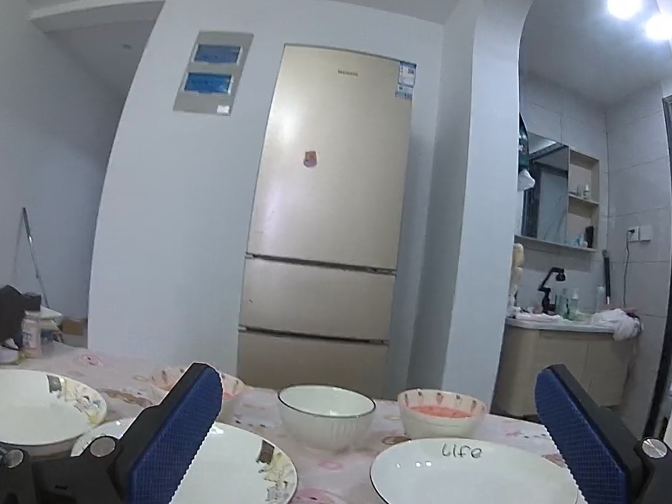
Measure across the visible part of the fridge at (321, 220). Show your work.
Physical size ≈ 50.0 cm
Edges: (252, 213), (399, 229)
Size in the image = √((399 - 252)² + (229 - 213)²) = 148 px
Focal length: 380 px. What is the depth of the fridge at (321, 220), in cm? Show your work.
Distance from the camera = focal length · physical size / size in the image = 380 · 50.0 / 148 = 128.4 cm
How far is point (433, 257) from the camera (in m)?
1.675
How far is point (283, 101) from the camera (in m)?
1.227
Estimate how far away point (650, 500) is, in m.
0.046
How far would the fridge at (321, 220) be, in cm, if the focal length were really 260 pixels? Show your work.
Distance from the camera = focal length · physical size / size in the image = 260 · 50.0 / 148 = 87.8 cm
